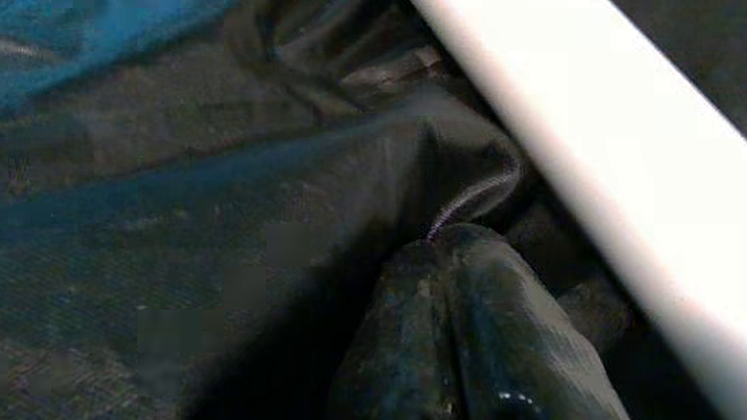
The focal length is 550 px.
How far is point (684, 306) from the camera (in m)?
0.078
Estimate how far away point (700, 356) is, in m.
0.077
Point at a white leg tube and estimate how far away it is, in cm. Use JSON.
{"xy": [711, 238], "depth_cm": 7.5}
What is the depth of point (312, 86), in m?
0.113
